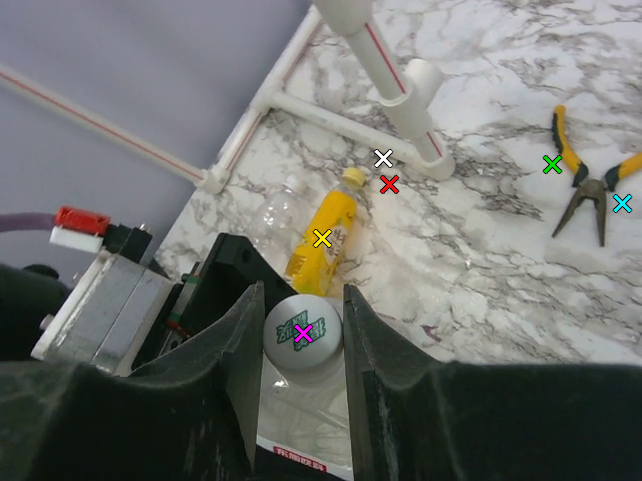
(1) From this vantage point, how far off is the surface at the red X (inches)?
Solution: 20.9 inches or so.
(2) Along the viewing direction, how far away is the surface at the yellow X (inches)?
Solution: Around 19.0 inches.
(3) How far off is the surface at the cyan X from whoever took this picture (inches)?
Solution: About 15.1 inches.
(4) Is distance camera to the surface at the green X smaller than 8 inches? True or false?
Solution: False
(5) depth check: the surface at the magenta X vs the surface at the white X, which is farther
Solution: The farther one is the surface at the white X.
